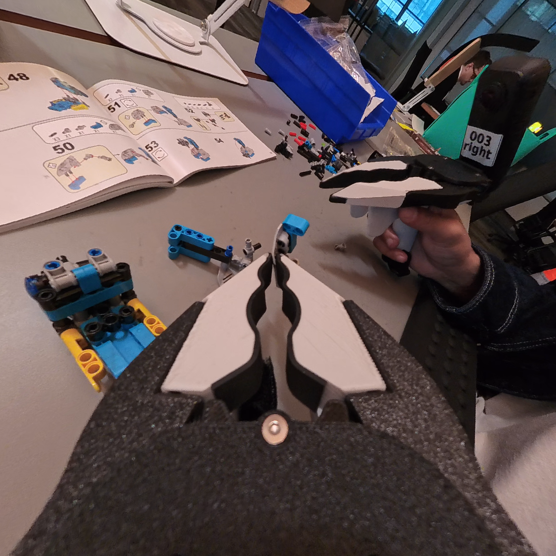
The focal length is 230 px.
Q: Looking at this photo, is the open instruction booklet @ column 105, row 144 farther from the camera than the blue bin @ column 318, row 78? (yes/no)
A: no
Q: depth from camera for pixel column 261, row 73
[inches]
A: The depth is 19.8 in.
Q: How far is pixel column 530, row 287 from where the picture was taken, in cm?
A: Looks like 29.6 cm.
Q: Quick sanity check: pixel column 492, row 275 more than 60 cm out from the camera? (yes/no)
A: no
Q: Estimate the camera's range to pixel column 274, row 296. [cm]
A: Somewhere near 21.5 cm.
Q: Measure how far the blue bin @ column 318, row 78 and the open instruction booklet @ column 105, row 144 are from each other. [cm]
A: Best guess: 44.6 cm.
